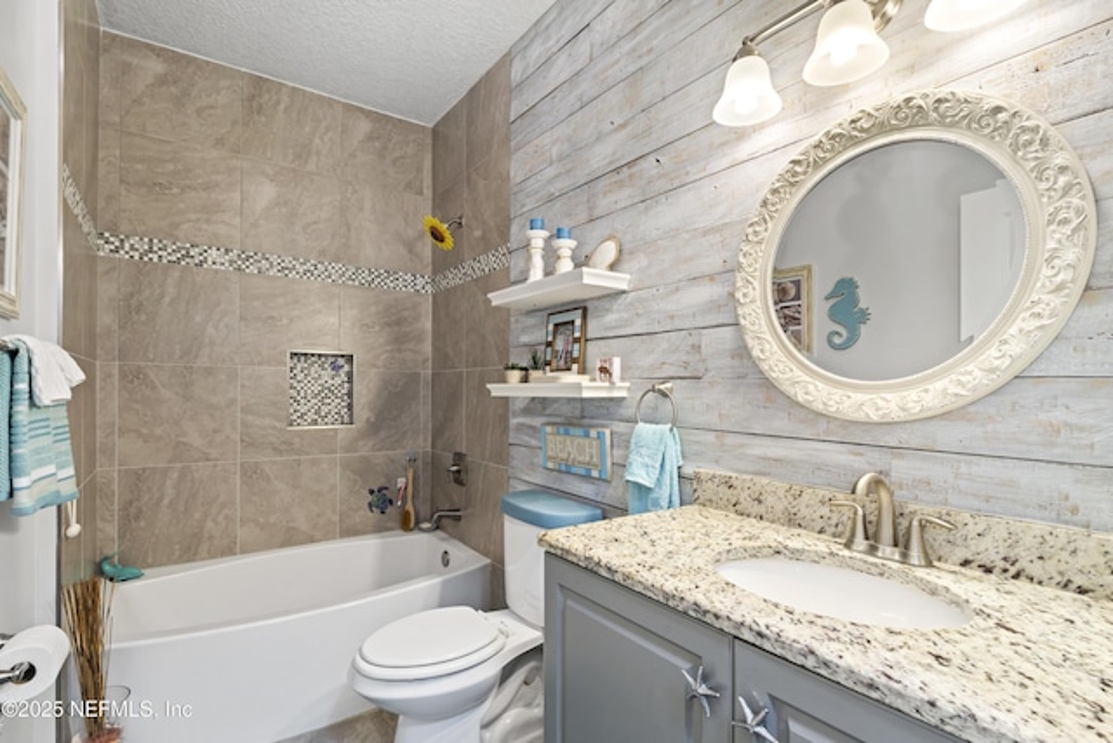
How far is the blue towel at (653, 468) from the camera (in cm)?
143.7
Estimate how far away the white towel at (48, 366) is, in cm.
108.0
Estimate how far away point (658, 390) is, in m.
1.505
